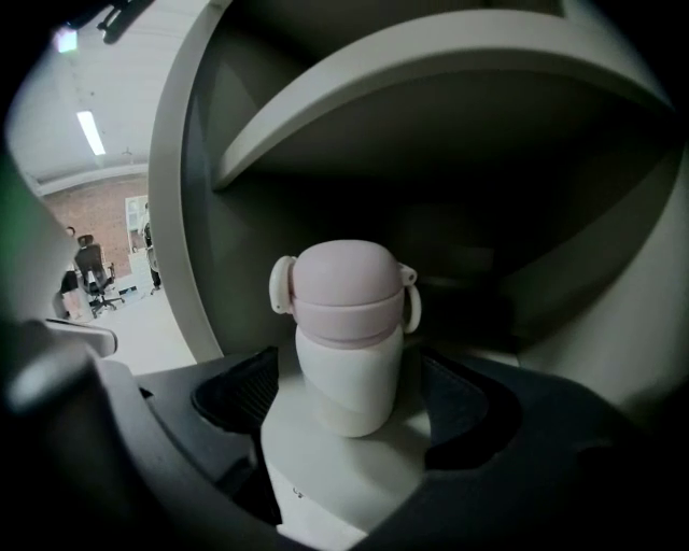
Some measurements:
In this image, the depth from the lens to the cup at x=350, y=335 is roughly 7.8 cm.
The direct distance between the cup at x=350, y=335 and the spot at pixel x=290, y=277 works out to 4.7 cm.
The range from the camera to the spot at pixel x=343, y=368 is 8.3 cm.
